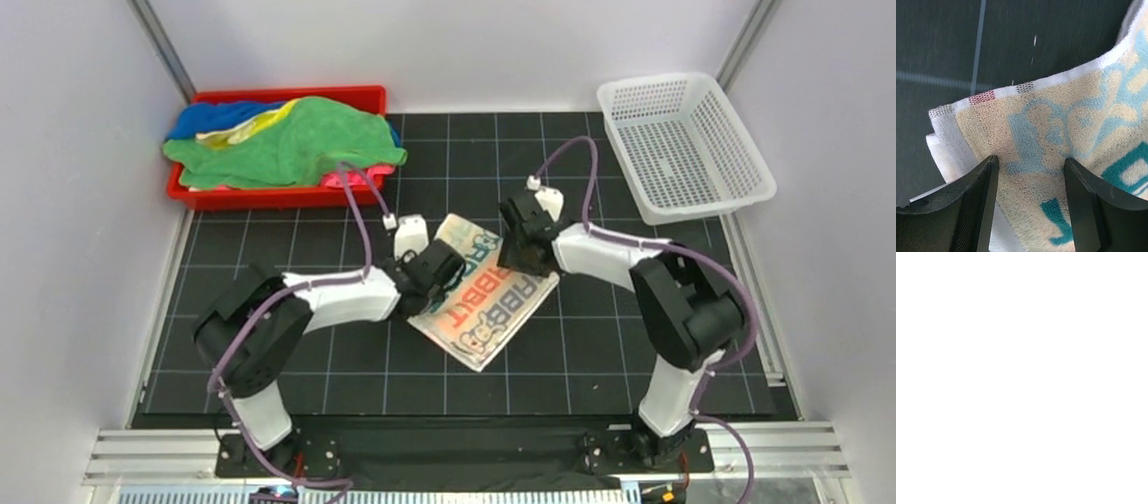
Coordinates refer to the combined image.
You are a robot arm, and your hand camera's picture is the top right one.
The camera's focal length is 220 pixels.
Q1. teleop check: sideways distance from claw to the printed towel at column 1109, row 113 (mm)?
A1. right by 51 mm

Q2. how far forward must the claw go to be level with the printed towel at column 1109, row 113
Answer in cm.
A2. 2.1 cm

